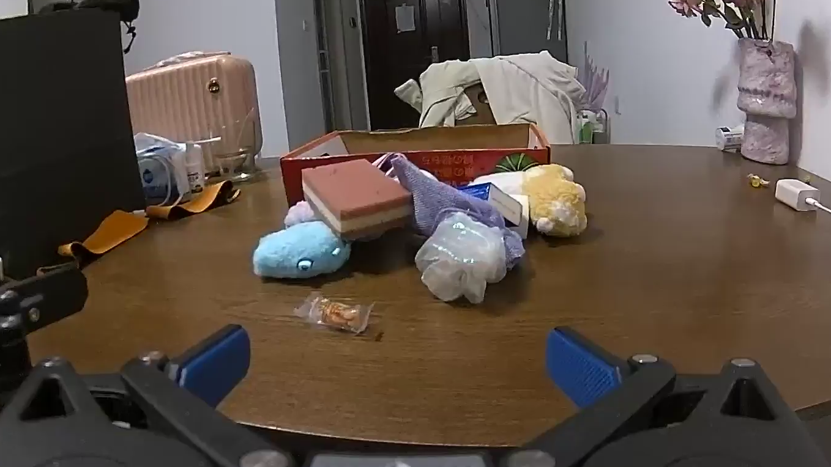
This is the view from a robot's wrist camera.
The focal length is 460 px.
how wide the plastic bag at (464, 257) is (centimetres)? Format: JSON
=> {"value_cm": 5.6}
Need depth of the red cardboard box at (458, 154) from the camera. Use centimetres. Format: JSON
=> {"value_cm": 50.6}
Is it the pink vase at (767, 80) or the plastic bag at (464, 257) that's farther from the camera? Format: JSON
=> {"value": "pink vase"}
